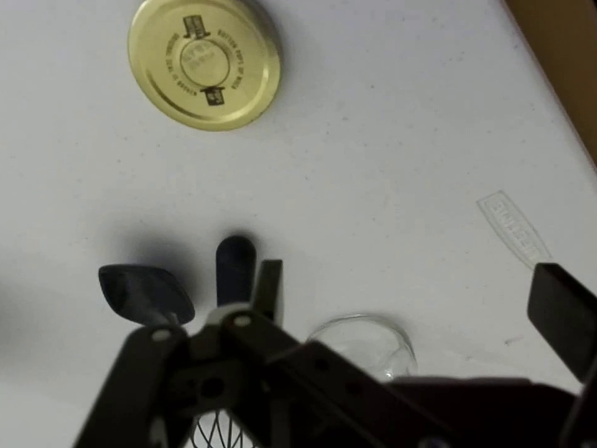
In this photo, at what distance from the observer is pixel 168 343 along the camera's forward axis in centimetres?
10.5

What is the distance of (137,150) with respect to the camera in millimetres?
247

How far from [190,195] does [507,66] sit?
17.9 centimetres

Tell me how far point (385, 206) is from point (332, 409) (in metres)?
0.20

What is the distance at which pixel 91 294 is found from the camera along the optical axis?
1.051ft

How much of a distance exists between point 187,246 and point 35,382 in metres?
0.21

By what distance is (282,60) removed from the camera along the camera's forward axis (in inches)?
8.36

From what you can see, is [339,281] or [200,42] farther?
[339,281]

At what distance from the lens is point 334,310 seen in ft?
1.08

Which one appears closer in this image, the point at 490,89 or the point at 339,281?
the point at 490,89

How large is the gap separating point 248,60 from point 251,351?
0.14 m

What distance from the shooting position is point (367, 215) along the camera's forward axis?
272 millimetres

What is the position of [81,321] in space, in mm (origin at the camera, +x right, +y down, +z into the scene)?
(-156, 70, 339)

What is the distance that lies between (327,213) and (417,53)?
0.10 meters

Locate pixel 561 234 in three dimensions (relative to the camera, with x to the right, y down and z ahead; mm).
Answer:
(165, 6, 278)

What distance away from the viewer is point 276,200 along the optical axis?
0.27 meters

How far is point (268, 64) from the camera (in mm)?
206

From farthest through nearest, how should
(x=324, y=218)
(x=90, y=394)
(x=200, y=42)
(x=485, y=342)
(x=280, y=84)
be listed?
(x=90, y=394)
(x=485, y=342)
(x=324, y=218)
(x=280, y=84)
(x=200, y=42)

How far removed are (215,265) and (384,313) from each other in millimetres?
126

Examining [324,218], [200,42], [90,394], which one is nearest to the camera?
[200,42]

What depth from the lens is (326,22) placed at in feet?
0.66

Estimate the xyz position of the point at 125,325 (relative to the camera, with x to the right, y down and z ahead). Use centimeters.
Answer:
(-12.6, 7.5, 34.3)

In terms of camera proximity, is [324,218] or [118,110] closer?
[118,110]
